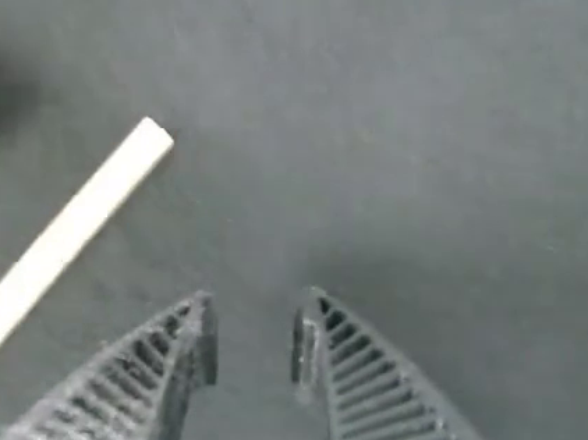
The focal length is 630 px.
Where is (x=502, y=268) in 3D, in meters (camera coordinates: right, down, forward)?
(0.049, 0.011, 0.151)

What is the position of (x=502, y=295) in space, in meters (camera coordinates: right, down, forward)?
(0.048, 0.018, 0.150)

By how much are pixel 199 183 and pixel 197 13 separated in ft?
0.161

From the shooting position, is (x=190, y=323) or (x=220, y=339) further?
(x=220, y=339)

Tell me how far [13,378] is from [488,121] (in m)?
0.135

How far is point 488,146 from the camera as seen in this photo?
15.8 centimetres

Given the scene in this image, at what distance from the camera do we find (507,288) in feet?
0.493

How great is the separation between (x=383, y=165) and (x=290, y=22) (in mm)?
47

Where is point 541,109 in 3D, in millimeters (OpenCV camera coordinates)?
(60, -27, 158)

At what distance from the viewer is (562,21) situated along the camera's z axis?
16.3cm

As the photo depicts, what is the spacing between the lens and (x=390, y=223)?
6.12 inches

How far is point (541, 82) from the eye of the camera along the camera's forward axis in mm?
160

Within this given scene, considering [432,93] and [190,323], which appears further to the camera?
[432,93]

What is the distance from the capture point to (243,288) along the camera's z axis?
155 mm

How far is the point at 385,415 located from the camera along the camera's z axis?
95 mm

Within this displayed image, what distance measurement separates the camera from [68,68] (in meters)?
0.175

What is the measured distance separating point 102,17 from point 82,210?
0.057 meters

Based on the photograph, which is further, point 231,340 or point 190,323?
point 231,340

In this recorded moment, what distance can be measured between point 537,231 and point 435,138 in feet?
0.107

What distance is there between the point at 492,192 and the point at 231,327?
0.071m

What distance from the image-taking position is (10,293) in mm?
160
